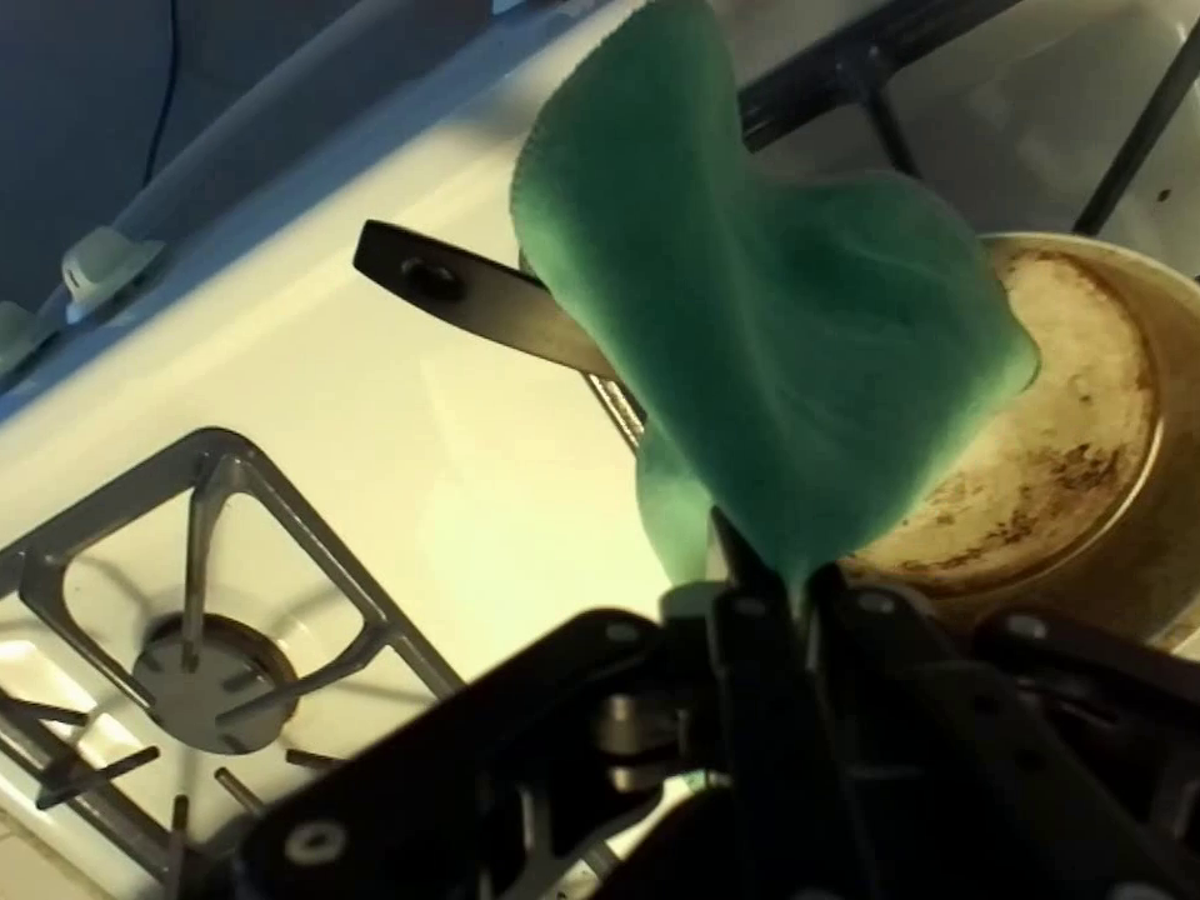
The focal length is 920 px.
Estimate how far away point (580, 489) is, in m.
0.390
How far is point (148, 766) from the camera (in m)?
0.523
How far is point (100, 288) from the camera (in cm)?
41.4
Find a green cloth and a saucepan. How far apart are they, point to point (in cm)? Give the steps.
Green cloth: at (791, 310), depth ≈ 17.1 cm
Saucepan: at (1098, 516), depth ≈ 31.9 cm
Difference in the image plane ≈ 14.5 cm
Depth difference = 31.9 − 17.1 = 14.8 cm
Straight-line distance = √(difference in the image plane² + depth difference²) = √(14.5² + 14.8²) = 20.7 cm
